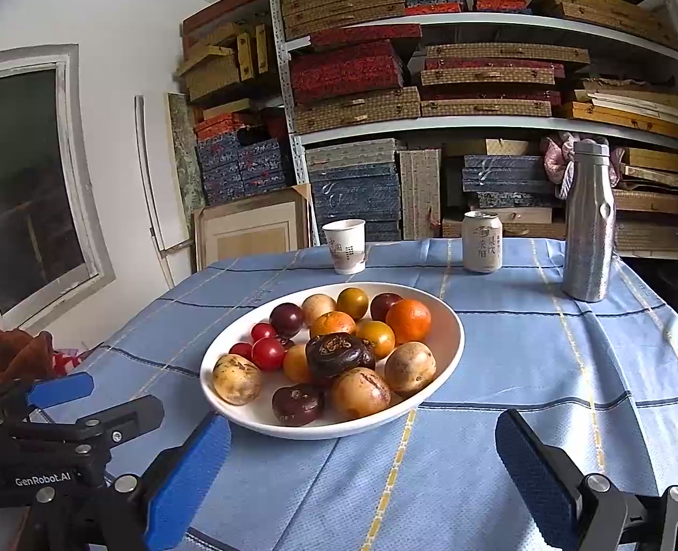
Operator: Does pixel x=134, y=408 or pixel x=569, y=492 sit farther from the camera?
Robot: pixel x=134, y=408
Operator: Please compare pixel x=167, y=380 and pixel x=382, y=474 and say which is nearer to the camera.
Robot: pixel x=382, y=474
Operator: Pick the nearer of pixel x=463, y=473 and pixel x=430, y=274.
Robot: pixel x=463, y=473
